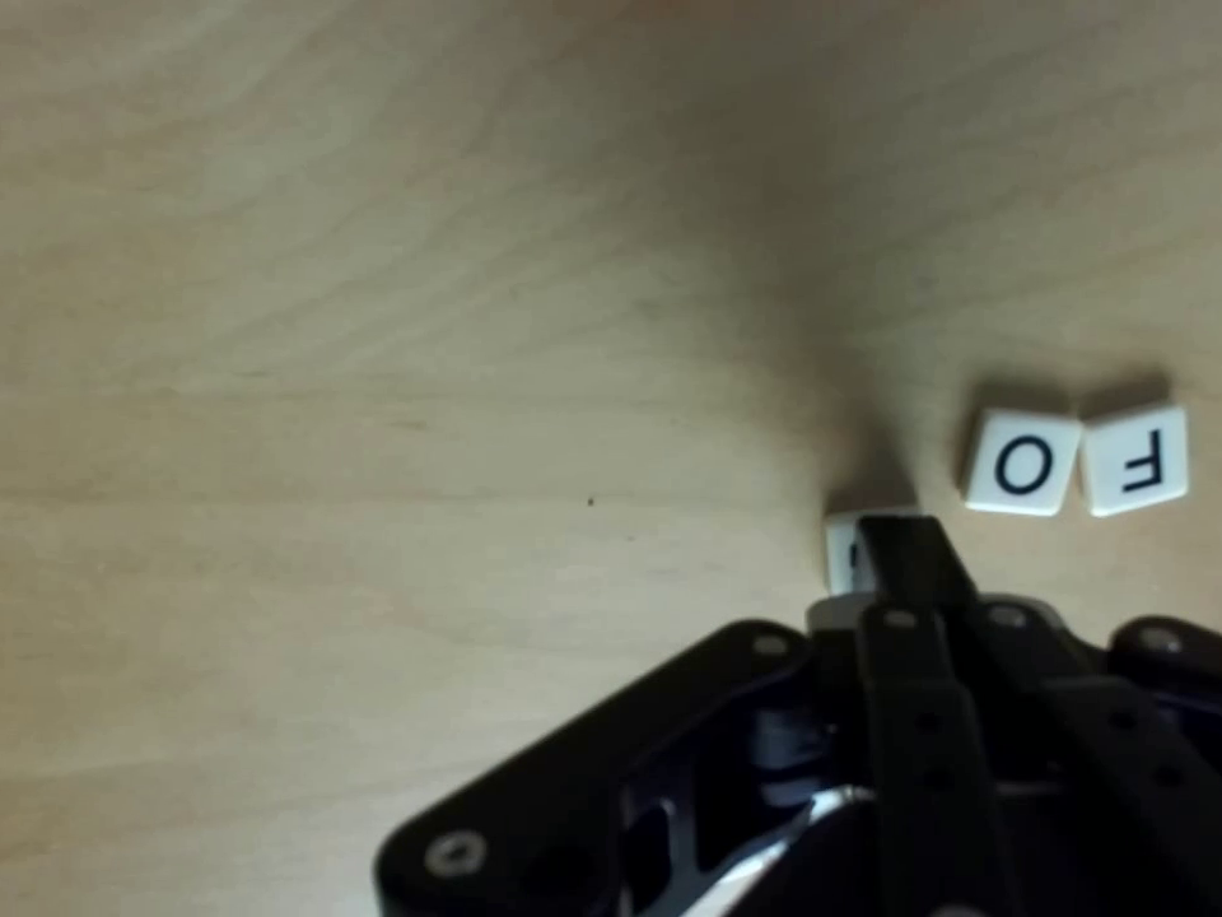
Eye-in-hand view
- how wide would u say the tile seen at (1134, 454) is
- 1.9 centimetres
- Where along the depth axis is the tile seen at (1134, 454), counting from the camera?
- 16.9 centimetres
